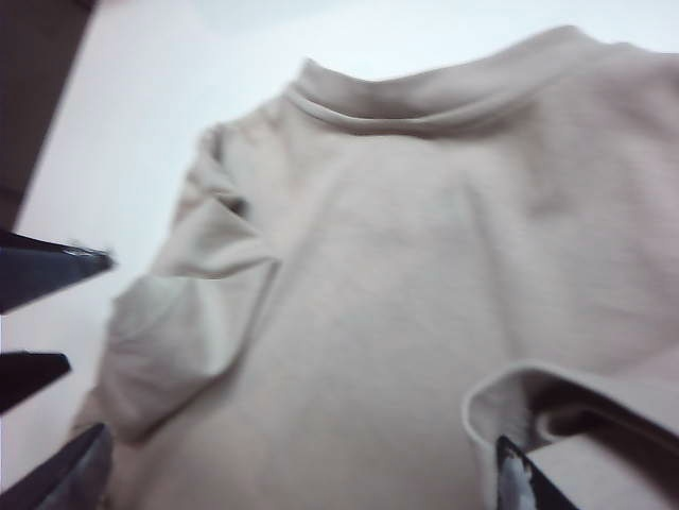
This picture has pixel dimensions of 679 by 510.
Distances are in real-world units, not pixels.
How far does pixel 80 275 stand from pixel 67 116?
55.0 cm

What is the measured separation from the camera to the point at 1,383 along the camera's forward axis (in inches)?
7.64

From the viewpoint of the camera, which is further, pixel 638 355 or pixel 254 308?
pixel 254 308

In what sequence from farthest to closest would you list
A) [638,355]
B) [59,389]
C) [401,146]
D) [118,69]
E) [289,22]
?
[118,69] → [59,389] → [289,22] → [401,146] → [638,355]

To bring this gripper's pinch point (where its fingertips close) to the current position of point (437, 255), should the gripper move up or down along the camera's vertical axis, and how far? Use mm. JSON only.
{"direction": "up", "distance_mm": 36}

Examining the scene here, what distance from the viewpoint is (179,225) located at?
0.335m

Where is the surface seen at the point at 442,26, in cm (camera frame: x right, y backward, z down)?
(5.4, -26.9, -12.6)

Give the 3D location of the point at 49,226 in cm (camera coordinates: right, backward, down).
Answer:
(-38.7, -63.3, -3.5)

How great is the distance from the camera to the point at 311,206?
27.8 centimetres

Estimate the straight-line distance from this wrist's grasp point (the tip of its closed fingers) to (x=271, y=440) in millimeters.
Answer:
188

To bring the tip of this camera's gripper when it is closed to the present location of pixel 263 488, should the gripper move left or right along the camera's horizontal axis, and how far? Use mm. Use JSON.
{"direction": "left", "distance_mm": 37}

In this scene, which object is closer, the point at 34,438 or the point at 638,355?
the point at 638,355

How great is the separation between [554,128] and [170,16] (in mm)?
486

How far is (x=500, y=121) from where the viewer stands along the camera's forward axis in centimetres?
22.6

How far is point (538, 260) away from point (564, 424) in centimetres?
6.3

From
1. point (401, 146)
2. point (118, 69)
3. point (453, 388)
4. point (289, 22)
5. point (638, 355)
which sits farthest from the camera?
point (118, 69)

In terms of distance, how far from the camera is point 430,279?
22.7 centimetres

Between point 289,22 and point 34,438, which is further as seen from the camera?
point 34,438

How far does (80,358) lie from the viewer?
0.473m

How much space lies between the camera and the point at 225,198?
30.8 cm

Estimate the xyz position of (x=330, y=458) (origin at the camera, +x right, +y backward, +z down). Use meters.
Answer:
(-0.007, -0.236, 0.100)

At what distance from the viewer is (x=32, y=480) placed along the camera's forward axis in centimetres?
7.7

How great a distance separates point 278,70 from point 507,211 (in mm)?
234

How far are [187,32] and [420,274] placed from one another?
0.412m

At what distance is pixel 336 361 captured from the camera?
0.239m

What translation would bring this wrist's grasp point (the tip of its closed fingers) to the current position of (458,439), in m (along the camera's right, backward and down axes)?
(0.055, -0.103, 0.039)

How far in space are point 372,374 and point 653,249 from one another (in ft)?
0.415
